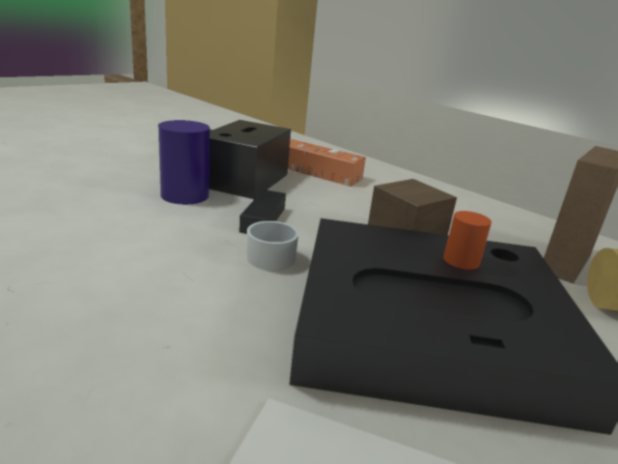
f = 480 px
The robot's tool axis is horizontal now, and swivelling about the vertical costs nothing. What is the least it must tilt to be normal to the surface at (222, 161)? roughly 0°
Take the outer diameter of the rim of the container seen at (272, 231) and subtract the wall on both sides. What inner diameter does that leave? roughly 0.04 meters
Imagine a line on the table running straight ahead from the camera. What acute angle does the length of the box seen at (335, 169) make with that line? roughly 64°
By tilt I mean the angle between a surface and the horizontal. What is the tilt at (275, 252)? roughly 89°
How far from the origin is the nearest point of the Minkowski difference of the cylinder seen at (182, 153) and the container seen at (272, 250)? roughly 0.11 meters
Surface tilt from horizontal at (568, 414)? roughly 90°
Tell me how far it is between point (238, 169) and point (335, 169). roughly 0.13 meters
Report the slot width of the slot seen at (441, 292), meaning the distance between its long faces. roughly 0.04 meters
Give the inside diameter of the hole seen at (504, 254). roughly 0.02 meters
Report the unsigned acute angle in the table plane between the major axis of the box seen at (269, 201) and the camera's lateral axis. roughly 78°
